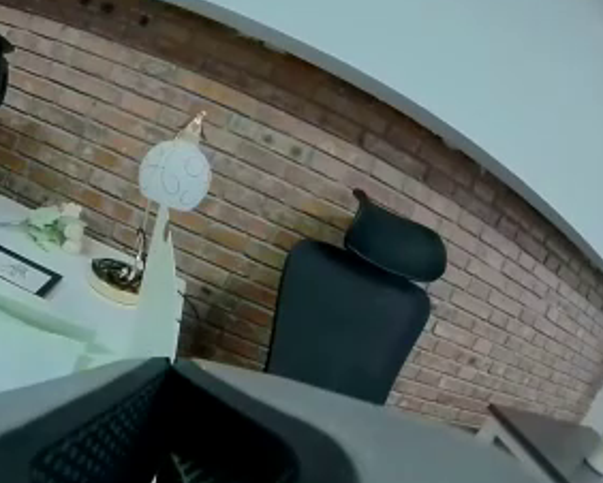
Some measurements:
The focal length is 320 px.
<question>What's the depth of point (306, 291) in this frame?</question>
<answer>Somewhere near 75.4 centimetres.</answer>
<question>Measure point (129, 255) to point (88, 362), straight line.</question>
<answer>Looks like 50.0 centimetres.</answer>
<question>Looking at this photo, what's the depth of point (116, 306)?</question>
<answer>Point (116, 306) sits about 53.2 centimetres away.</answer>
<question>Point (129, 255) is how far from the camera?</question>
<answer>It's roughly 81.0 centimetres from the lens.</answer>
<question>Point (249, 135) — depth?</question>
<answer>Point (249, 135) sits about 83.7 centimetres away.</answer>
